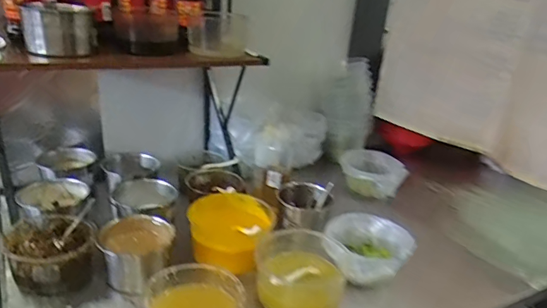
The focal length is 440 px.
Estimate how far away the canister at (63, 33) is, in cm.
82.5
